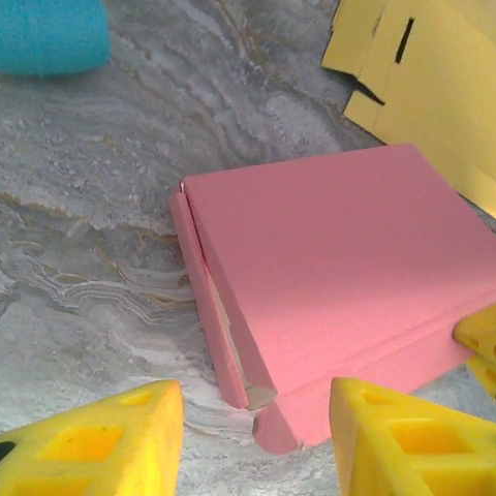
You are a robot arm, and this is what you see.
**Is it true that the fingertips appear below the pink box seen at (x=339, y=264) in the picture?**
Yes.

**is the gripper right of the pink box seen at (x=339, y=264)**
No.

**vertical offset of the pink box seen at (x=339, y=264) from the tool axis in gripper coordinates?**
Down 0.033 m.

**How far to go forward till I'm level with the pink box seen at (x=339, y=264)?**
~0.131 m.

